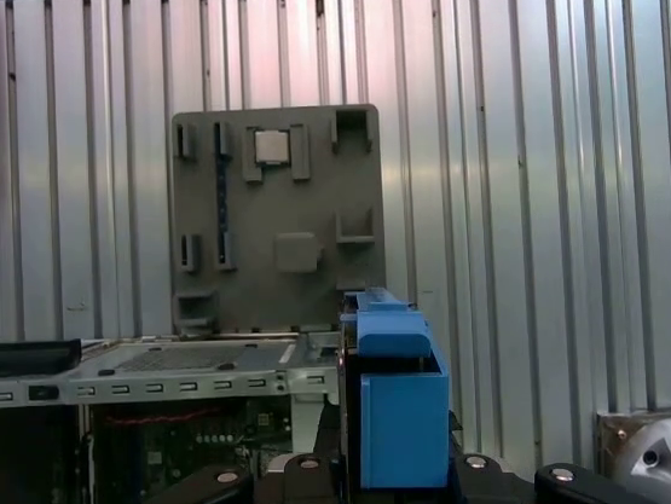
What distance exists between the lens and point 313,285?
1.575 feet

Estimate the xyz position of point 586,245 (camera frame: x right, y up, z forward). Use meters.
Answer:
(0.258, 0.006, 0.482)

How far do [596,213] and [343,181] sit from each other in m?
0.262

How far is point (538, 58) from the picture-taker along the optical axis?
486 mm

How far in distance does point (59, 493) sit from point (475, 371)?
42.3 centimetres

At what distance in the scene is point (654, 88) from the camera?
48.3 centimetres

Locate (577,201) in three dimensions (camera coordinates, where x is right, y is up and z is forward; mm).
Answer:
(249, 52, 482)

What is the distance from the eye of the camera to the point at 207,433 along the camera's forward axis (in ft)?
1.531

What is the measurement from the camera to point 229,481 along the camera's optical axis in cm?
10.8

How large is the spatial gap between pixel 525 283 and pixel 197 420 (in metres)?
0.352

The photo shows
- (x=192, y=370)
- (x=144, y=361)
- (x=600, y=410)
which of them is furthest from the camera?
(x=600, y=410)

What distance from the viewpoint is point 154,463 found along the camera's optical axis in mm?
469

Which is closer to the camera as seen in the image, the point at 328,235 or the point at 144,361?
the point at 144,361

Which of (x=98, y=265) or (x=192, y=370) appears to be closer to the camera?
(x=192, y=370)

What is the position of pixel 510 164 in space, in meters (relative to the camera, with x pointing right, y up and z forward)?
(0.180, 0.089, 0.485)

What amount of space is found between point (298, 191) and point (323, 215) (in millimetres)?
35

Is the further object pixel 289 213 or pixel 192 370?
pixel 289 213

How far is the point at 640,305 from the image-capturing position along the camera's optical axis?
48.0 centimetres

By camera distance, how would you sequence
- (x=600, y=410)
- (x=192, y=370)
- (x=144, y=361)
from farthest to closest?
(x=600, y=410) → (x=144, y=361) → (x=192, y=370)

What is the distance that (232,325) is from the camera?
18.97 inches

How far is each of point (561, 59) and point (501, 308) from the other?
0.266 meters

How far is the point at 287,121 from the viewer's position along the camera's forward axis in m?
0.481

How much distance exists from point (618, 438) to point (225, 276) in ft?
1.390
